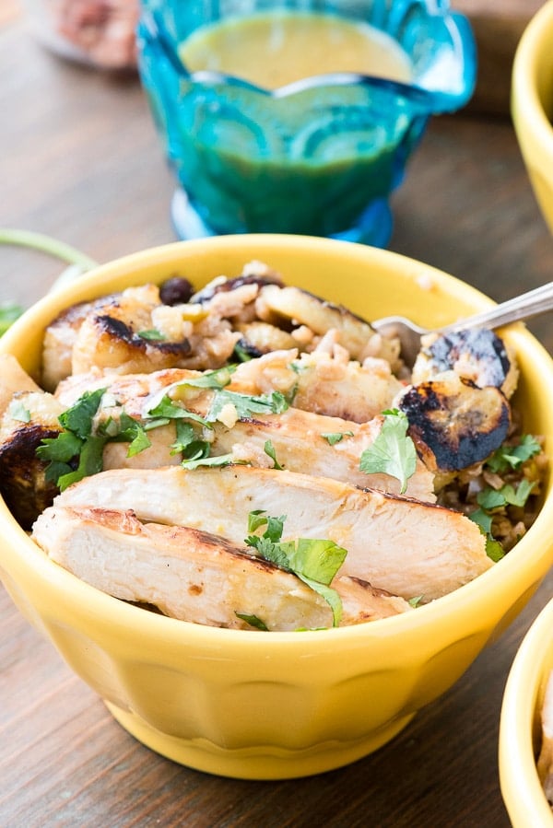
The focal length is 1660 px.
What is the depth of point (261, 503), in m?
0.407
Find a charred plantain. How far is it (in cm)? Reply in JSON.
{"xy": [455, 421], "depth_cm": 43.9}
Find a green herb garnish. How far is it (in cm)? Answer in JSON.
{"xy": [300, 557], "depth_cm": 39.7}
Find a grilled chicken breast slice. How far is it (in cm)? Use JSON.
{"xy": [309, 510], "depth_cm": 40.7}
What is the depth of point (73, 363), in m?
0.455
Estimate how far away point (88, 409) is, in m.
0.426
